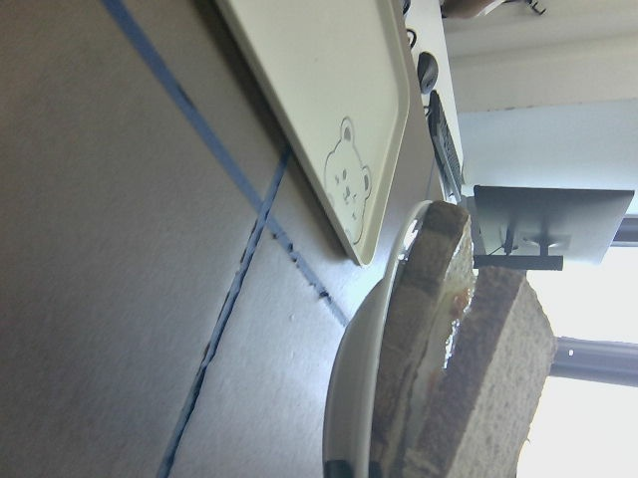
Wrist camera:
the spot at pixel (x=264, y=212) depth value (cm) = 31.1
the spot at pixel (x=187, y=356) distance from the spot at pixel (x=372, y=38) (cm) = 39.3
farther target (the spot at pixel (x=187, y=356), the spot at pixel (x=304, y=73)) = spot at pixel (x=304, y=73)
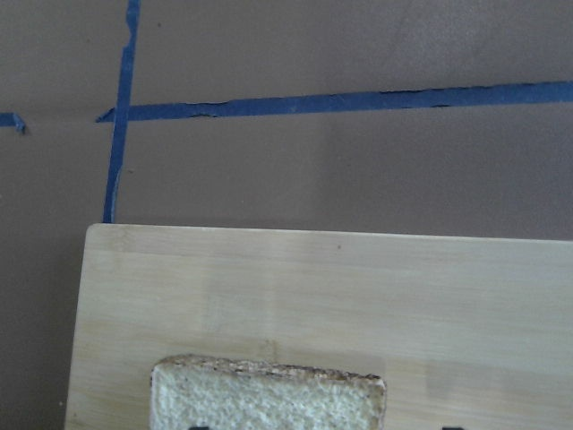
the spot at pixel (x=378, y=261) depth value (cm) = 19.8
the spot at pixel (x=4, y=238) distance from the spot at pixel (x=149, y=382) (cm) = 16.2
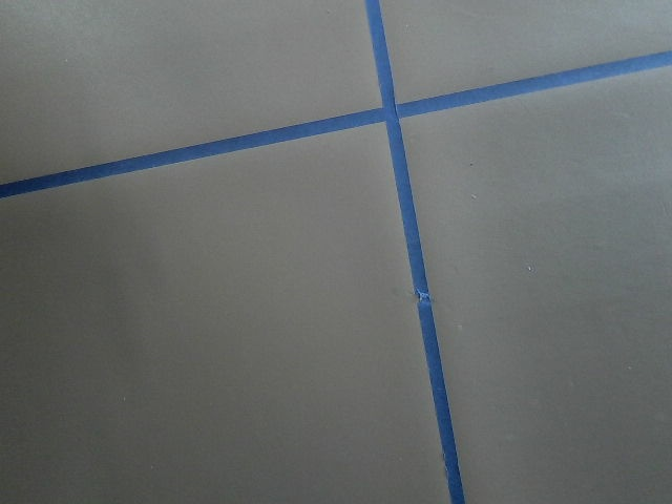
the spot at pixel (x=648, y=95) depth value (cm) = 32.6
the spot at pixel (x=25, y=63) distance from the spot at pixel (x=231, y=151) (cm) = 16.8
